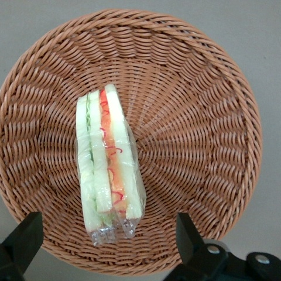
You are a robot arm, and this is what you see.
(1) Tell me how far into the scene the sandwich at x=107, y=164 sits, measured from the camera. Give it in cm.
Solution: Roughly 19.6 cm.
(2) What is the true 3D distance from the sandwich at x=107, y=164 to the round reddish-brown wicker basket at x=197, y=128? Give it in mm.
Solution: I'd say 134 mm.
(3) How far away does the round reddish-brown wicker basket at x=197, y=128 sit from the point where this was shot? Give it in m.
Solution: It's roughly 0.282 m from the lens.
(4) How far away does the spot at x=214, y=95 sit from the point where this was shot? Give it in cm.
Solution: It's about 25.7 cm away.
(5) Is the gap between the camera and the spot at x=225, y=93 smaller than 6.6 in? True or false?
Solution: False
